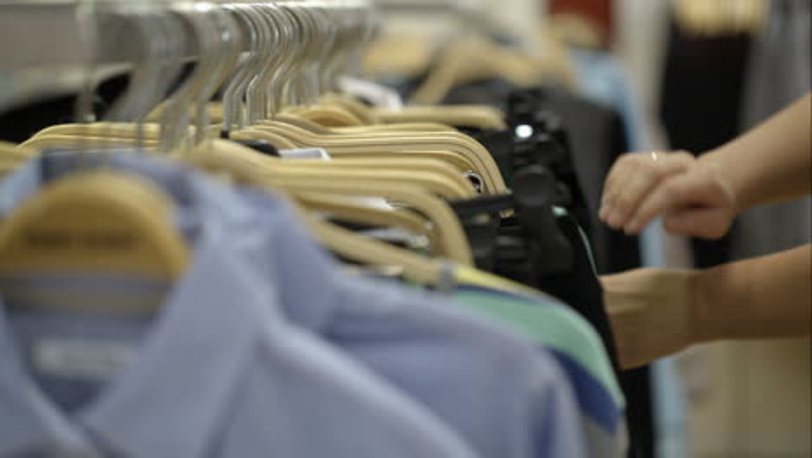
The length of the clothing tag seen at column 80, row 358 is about 55 millimetres.
